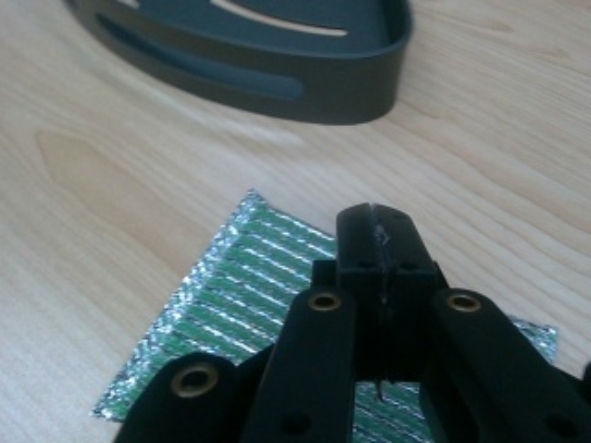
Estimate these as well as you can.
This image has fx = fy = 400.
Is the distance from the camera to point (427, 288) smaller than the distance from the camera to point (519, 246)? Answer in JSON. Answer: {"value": true}
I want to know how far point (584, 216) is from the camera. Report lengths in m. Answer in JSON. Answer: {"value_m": 0.172}
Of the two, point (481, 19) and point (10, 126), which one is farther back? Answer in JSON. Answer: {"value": "point (481, 19)"}
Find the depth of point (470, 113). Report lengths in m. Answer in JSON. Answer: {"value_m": 0.203}
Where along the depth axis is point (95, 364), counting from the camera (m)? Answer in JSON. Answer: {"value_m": 0.149}
